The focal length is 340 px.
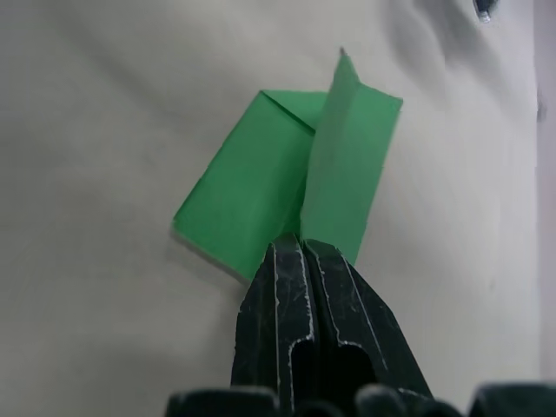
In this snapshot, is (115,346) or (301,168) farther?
(301,168)

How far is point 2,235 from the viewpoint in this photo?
79 mm

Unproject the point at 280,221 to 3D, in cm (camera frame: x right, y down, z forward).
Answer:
(0.1, 0.5, 12.3)

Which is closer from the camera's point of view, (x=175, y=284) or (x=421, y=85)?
(x=175, y=284)

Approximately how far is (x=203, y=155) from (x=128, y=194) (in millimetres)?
27

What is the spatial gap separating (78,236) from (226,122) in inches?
2.35

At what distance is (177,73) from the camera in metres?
0.11

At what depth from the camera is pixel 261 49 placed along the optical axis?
0.14m

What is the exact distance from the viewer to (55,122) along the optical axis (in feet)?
0.29

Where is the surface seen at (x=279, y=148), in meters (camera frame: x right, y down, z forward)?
(0.000, -0.022, 0.131)

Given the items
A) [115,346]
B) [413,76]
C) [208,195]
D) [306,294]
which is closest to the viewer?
[306,294]

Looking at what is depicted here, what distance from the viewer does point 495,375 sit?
0.581ft

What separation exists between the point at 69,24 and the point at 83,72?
0.049ft

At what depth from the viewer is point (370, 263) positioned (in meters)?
0.14

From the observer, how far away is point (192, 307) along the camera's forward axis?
9.9cm

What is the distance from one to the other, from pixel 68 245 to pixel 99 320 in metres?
0.02

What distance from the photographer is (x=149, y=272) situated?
0.10m

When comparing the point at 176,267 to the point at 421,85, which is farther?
the point at 421,85

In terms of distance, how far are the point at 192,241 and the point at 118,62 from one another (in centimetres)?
5.9

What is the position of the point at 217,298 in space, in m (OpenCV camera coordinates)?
(-0.018, 0.028, 0.103)

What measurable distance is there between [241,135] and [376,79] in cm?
9.2

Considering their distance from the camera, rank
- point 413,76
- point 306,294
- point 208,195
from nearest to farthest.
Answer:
point 306,294, point 208,195, point 413,76

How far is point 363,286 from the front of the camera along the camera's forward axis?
0.07 meters
